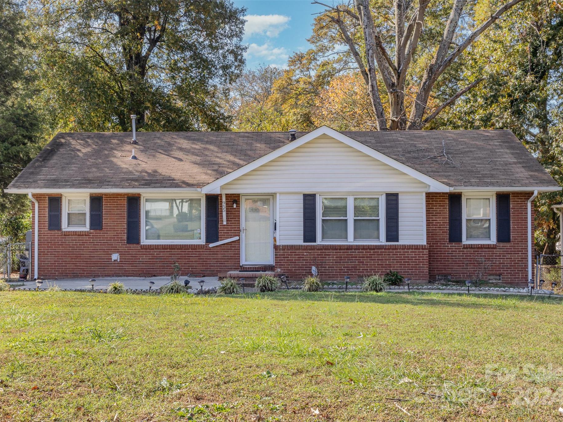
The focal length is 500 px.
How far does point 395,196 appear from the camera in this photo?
522 inches

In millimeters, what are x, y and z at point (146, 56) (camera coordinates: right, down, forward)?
(-6335, -7286, 23364)

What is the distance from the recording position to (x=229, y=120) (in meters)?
24.4

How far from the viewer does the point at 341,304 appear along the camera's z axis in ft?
30.2

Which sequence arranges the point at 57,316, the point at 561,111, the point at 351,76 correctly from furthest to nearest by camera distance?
1. the point at 351,76
2. the point at 561,111
3. the point at 57,316

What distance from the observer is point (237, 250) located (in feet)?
45.7

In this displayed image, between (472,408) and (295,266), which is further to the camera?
(295,266)

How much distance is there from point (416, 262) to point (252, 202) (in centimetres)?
476

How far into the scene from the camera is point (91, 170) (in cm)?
1447

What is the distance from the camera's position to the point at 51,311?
26.7ft

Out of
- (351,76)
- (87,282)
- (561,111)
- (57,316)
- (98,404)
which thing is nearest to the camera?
(98,404)

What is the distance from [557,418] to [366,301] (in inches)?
222

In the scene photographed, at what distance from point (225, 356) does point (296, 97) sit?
24.6 metres

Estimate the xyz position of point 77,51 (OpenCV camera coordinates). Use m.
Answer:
(-9.00, -7.05, 21.85)

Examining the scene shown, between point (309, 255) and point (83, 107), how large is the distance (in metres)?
12.8

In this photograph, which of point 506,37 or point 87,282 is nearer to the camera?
point 87,282

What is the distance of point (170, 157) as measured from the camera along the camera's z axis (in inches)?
613

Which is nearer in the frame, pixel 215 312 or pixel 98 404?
pixel 98 404

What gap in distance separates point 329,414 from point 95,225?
11.2m

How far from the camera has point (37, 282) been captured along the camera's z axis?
11531 millimetres

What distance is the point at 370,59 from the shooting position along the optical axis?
73.1ft

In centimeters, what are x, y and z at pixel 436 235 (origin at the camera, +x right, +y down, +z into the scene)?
(427, 68, 1388)

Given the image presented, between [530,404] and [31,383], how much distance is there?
14.8 feet
